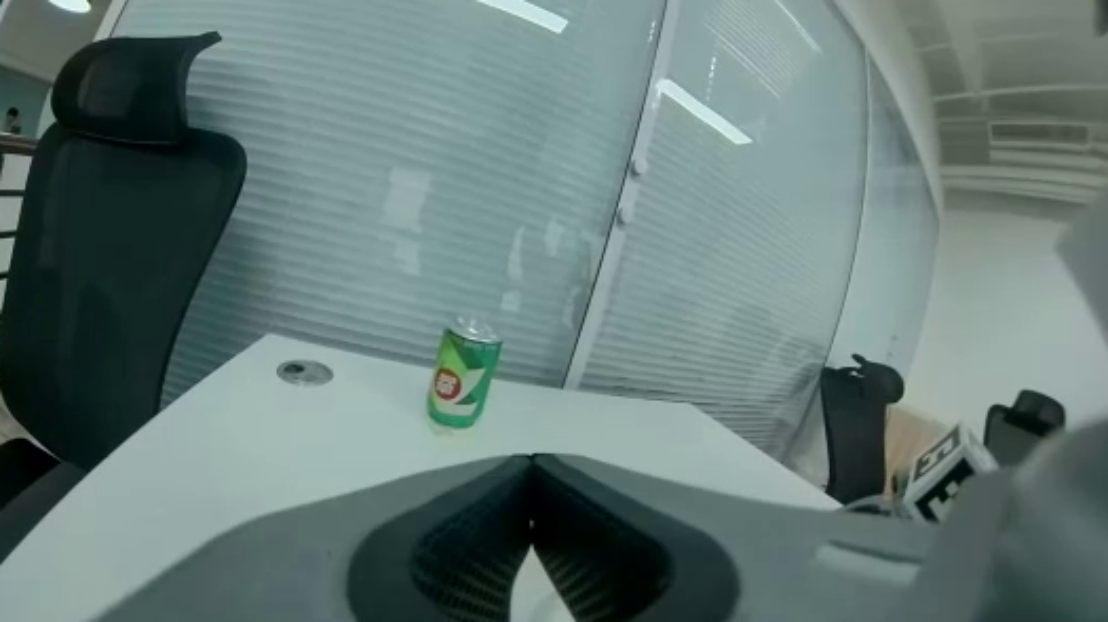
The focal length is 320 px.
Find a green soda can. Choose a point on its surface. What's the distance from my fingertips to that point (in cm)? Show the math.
Where the fingertips would meet: pixel (557, 453), depth ~ 11.0 cm
Green soda can: pixel (467, 372), depth ~ 31.7 cm
Ahead = object depth - fingertip depth = 31.7 - 11.0 = 20.7 cm
Right of the fingertips ~ -7.7 cm
Down from the fingertips ~ 1.3 cm
Distance = sqrt(ahead**2 + right**2 + down**2) = sqrt(20.7**2 + (-7.7)**2 + 1.3**2) = 22.1 cm
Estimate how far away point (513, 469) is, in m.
0.095
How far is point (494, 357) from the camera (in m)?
0.331
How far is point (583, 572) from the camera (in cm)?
7.6
